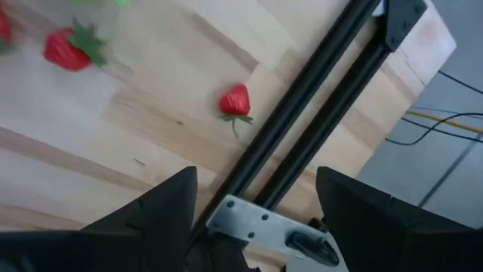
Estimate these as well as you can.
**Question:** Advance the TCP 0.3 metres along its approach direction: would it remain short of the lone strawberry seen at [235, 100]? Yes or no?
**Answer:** no

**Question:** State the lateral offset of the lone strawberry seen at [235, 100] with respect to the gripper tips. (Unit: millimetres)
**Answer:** 15 millimetres left, roughly.

